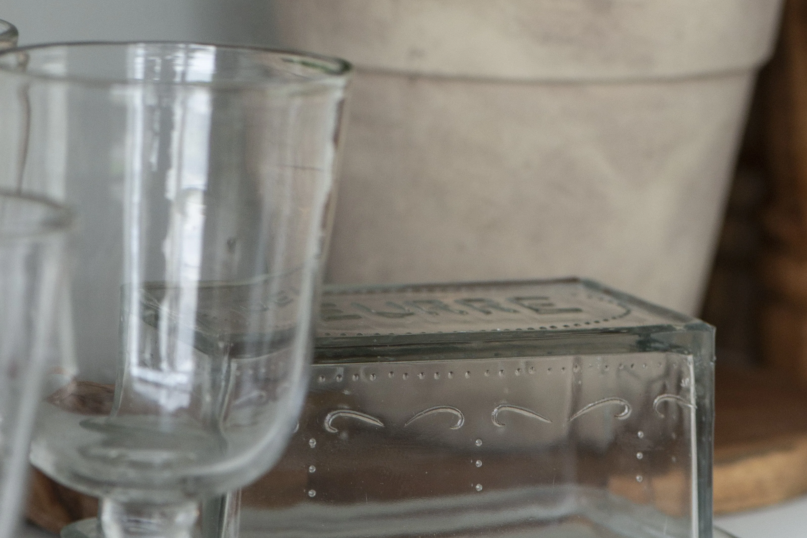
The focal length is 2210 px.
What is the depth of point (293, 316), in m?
0.55
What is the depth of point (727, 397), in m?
0.83
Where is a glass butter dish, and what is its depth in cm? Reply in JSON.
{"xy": [470, 477], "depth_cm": 63.4}
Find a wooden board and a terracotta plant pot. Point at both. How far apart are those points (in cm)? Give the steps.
Wooden board: at (746, 451), depth: about 76.1 cm
Terracotta plant pot: at (535, 119), depth: about 73.7 cm
Offset in the image plane: about 13.4 cm
Depth offset = 76.1 - 73.7 = 2.4 cm
Total distance = sqrt(offset in the image plane^2 + depth offset^2) = sqrt(13.4^2 + 2.4^2) = 13.6 cm
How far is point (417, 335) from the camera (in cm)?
61.9
